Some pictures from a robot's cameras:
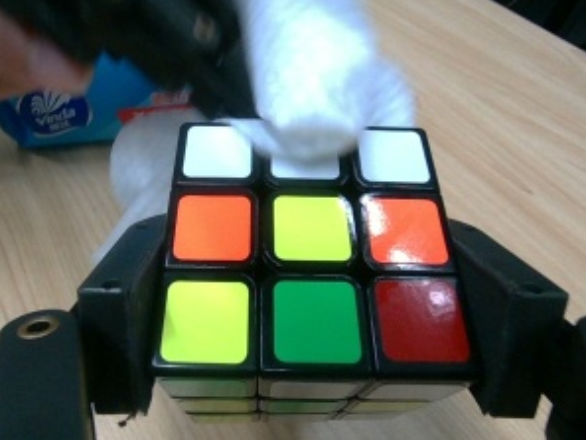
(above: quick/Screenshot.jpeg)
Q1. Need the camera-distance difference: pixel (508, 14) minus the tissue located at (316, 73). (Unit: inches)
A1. 12.8 inches.

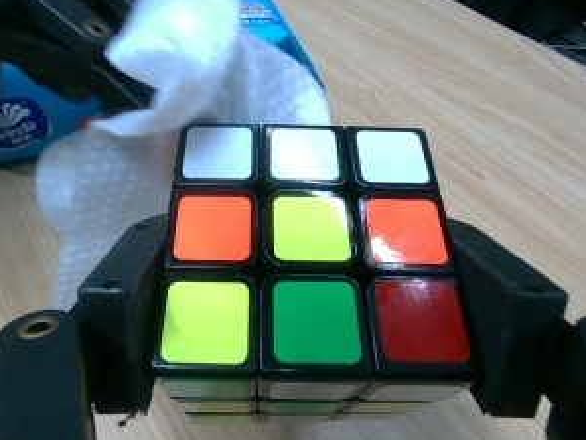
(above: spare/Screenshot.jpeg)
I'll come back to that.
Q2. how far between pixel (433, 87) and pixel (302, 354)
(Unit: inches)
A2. 12.3 inches.

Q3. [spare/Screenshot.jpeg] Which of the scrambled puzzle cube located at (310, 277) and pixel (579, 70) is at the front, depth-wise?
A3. The scrambled puzzle cube located at (310, 277).

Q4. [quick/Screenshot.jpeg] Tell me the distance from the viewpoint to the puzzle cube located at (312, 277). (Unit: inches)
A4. 2.8 inches.

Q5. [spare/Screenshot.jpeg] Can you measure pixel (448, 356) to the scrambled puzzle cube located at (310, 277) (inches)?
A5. 0.9 inches.

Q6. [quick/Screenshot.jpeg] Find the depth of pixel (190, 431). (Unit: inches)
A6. 6.0 inches.

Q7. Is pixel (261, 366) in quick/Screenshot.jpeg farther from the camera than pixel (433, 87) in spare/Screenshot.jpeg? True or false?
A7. False.

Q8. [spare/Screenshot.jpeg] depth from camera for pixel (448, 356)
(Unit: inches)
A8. 2.6 inches.

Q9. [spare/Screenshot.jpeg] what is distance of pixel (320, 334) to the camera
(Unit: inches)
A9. 2.6 inches.

